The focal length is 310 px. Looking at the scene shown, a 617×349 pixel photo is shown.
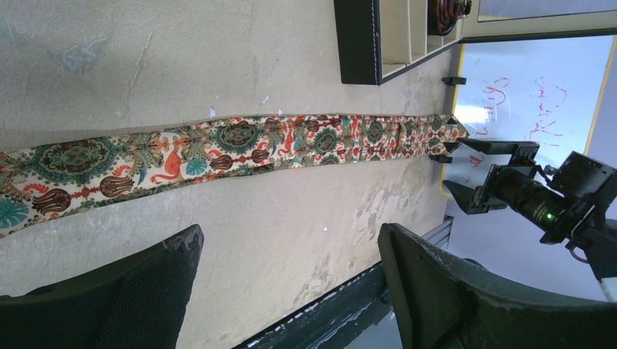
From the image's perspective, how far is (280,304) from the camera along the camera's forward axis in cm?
35.1

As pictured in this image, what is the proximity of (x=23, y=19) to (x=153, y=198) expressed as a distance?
4.53 inches

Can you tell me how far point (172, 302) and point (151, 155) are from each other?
0.115 metres

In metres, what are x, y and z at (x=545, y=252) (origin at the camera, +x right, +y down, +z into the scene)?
(0.539, 0.174, 0.718)

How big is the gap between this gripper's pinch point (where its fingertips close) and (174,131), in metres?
0.120

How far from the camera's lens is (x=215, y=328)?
284 millimetres

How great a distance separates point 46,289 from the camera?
2.96 inches

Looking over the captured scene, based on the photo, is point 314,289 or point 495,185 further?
point 495,185

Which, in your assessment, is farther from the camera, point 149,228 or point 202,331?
point 202,331

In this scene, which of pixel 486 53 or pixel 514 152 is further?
pixel 486 53

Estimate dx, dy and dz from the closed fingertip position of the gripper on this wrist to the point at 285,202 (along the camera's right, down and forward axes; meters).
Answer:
(-0.021, 0.001, 0.173)

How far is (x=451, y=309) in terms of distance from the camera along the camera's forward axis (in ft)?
0.284

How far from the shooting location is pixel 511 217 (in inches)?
29.84

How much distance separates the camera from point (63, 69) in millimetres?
163

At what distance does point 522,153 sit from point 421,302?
0.532m

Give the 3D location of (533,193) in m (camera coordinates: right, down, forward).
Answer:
(0.341, 0.025, 0.478)

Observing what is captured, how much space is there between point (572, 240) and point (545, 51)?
0.369 meters

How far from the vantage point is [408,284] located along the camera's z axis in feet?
0.403

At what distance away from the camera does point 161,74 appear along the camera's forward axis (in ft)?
0.661

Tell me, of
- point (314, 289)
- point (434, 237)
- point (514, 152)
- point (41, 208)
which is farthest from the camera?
point (434, 237)

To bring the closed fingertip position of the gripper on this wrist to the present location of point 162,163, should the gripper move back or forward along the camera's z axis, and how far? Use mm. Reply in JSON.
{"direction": "forward", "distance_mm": 53}

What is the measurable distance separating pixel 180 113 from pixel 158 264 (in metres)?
0.140

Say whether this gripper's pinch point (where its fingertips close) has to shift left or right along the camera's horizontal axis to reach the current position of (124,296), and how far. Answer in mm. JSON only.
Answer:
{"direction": "left", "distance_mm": 45}

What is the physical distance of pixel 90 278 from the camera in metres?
0.084

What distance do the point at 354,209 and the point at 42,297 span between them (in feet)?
1.275

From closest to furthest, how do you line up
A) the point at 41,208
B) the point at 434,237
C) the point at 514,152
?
1. the point at 41,208
2. the point at 514,152
3. the point at 434,237

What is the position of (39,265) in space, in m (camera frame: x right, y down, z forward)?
(-0.153, 0.049, 0.173)
